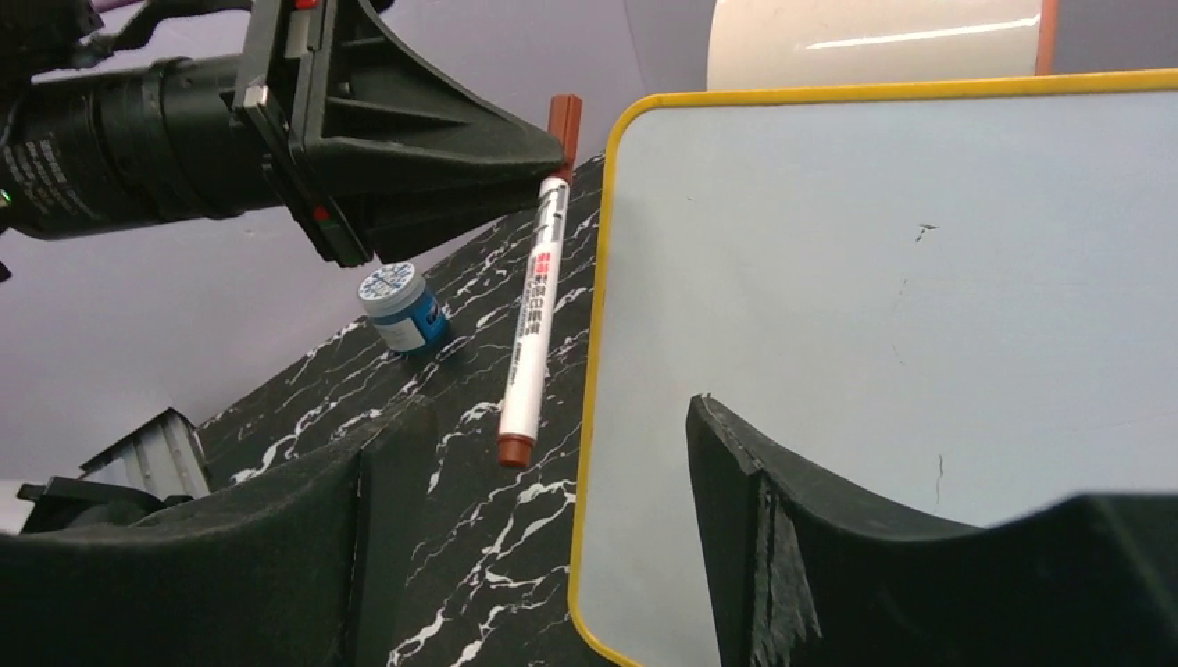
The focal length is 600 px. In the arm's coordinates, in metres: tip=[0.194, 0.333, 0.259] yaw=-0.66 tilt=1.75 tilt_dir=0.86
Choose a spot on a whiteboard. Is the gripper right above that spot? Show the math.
Whiteboard: pixel (889, 249)
Where the gripper would land: below the picture
Offset right in the picture ≈ 0.112 m
Offset up in the picture ≈ 0.083 m
Picture right, in the arm's axes = (cos(yaw), sin(yaw)) = (cos(-0.66), sin(-0.66)) = (0.790, -0.613)
Picture up, in the arm's axes = (-sin(yaw), cos(yaw)) = (0.613, 0.790)
Move = offset right × picture right + offset up × picture up = 0.112 × (0.790, -0.613) + 0.083 × (0.613, 0.790) = (0.139, -0.003) m
New position = tip + move = (0.194, 0.333) + (0.139, -0.003) = (0.333, 0.330) m
Length of the move = √(0.139² + (-0.003)²) = 0.139 m
Lined up (within 0.02 m)? 0.139 ≥ 0.02, so no
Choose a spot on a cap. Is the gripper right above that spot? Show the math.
Cap: pixel (517, 445)
Where the gripper would land: below the picture
Offset right in the picture ≈ -0.018 m
Offset up in the picture ≈ 0.008 m
Picture right, in the arm's axes = (cos(yaw), sin(yaw)) = (cos(-0.66), sin(-0.66)) = (0.790, -0.613)
Picture up, in the arm's axes = (-sin(yaw), cos(yaw)) = (0.613, 0.790)
Move = offset right × picture right + offset up × picture up = -0.018 × (0.790, -0.613) + 0.008 × (0.613, 0.790) = (-0.009, 0.017) m
New position = tip + move = (0.194, 0.333) + (-0.009, 0.017) = (0.185, 0.350) m
Length of the move = √((-0.009)² + 0.017²) = 0.019 m
Lined up (within 0.02 m)? 0.019 < 0.02, so yes
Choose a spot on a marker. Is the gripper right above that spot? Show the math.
Marker: pixel (542, 277)
Where the gripper would land: below the picture
Offset right in the picture ≈ -0.006 m
Offset up in the picture ≈ 0.056 m
Picture right, in the arm's axes = (cos(yaw), sin(yaw)) = (cos(-0.66), sin(-0.66)) = (0.790, -0.613)
Picture up, in the arm's axes = (-sin(yaw), cos(yaw)) = (0.613, 0.790)
Move = offset right × picture right + offset up × picture up = -0.006 × (0.790, -0.613) + 0.056 × (0.613, 0.790) = (0.030, 0.048) m
New position = tip + move = (0.194, 0.333) + (0.030, 0.048) = (0.224, 0.381) m
Length of the move = √(0.030² + 0.048²) = 0.057 m
Lined up (within 0.02 m)? 0.057 ≥ 0.02, so no
